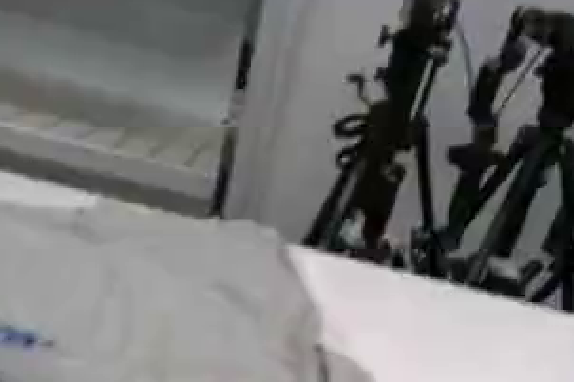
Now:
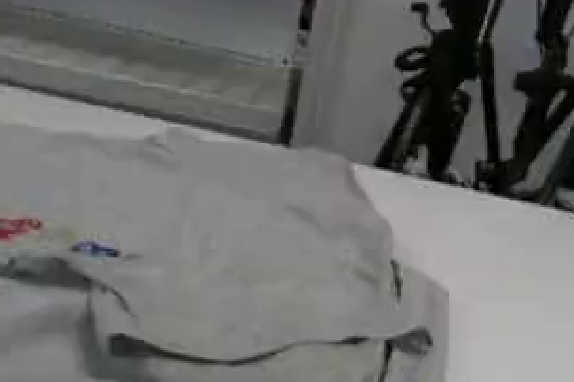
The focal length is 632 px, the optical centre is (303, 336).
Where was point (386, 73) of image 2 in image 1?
[324, 138]
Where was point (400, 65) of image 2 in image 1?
[338, 131]
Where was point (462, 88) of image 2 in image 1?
[397, 159]
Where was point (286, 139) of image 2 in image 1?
[219, 203]
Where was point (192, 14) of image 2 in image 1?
[130, 72]
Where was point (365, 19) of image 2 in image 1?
[304, 86]
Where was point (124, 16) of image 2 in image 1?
[59, 70]
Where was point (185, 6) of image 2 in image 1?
[122, 64]
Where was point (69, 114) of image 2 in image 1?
out of view
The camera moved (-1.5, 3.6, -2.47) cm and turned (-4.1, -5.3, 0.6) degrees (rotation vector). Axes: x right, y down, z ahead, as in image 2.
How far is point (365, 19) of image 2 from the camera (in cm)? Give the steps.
Match in image 1: (304, 86)
Lens distortion: small
Without the rotation = (304, 86) rotated by (4.1, 5.3, -0.6) degrees = (361, 31)
Disparity in y = 31 - 19 = 12 px
Pixels from centre = 31 - 336 = -305 px
Depth = (focal length * move down - pixels from centre * move ahead) / disparity = (632 * 3.6 - (-305) * (-2.47)) / 12 = (2275.2 - 753.35) / 12 = 1521.85 / 12 = 126.8 cm
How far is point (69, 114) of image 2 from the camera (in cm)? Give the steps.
Match in image 1: out of view, so can't triangulate
Estimated depth ~ 60.1 cm
